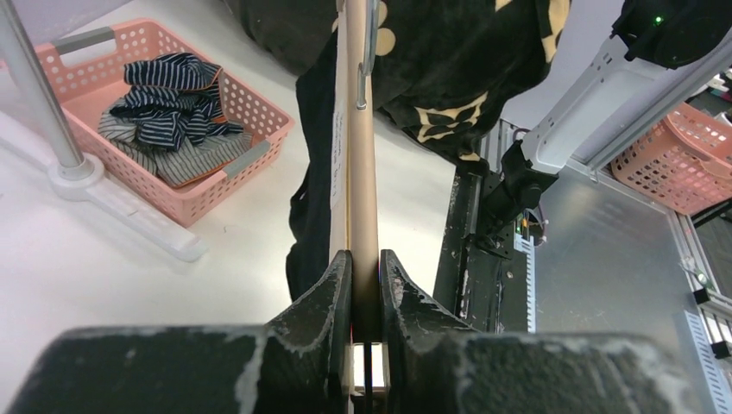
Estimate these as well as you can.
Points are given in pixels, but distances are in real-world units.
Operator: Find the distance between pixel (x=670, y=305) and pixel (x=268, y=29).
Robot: The actual distance between pixel (x=670, y=305) and pixel (x=268, y=29) is close to 91.2 centimetres.
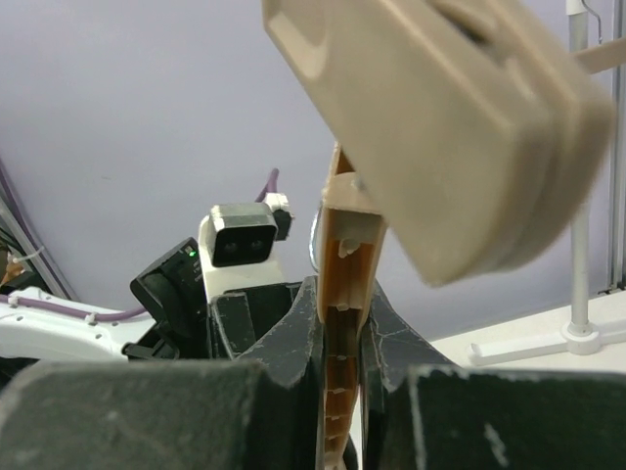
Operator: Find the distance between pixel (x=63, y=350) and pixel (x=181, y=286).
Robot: The actual distance between pixel (x=63, y=350) and pixel (x=181, y=286) is close to 17.9 centimetres.
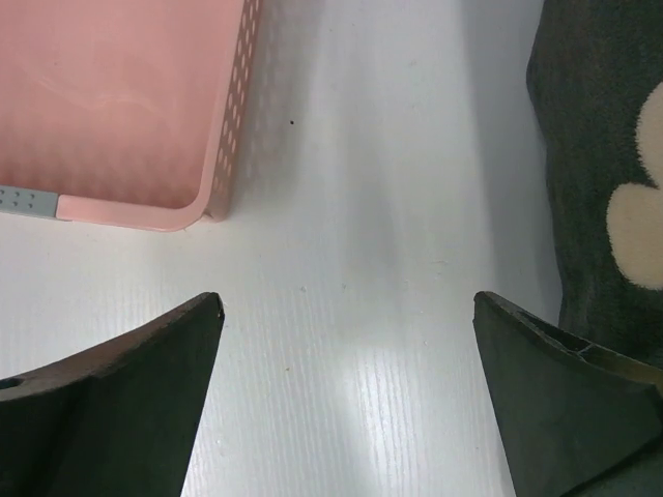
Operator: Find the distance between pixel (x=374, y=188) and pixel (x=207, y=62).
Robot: The actual distance between pixel (x=374, y=188) and pixel (x=207, y=62) is close to 13.3 centimetres.
